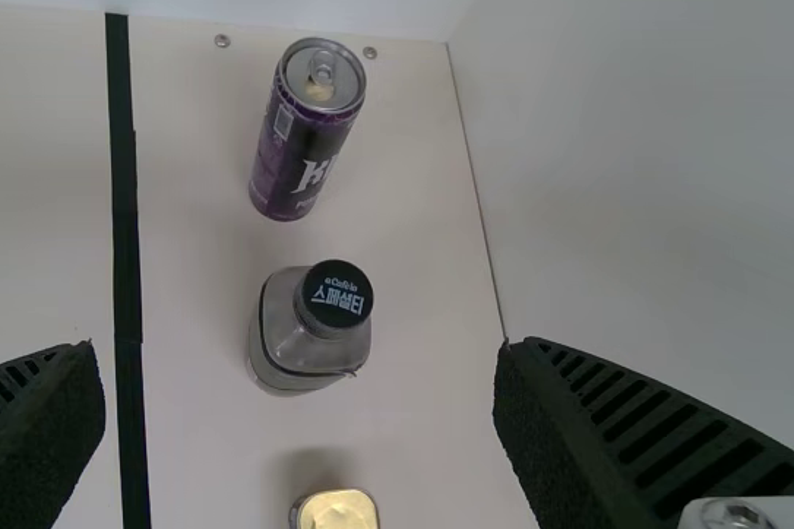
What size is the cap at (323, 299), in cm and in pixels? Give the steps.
Real size ~ 4.0 cm
Opposite edges: (298, 309), (368, 283)
Apparent size = sqrt((368 - 298)**2 + (309 - 283)**2) = 75 px
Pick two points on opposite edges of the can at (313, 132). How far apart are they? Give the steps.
Real size ~ 5.6 cm
Opposite edges: (263, 120), (344, 140)
Apparent size = sqrt((344 - 263)**2 + (140 - 120)**2) = 83 px
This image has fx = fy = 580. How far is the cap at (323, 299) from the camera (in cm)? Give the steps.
Depth = focal length * real size / apparent size = 580 * 4.0 / 75 = 30.9 cm
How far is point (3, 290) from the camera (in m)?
0.409
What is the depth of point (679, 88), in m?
0.336
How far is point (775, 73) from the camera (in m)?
0.285
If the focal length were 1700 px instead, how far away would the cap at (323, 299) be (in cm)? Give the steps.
Depth = focal length * real size / apparent size = 1700 * 4.0 / 75 = 90.7 cm
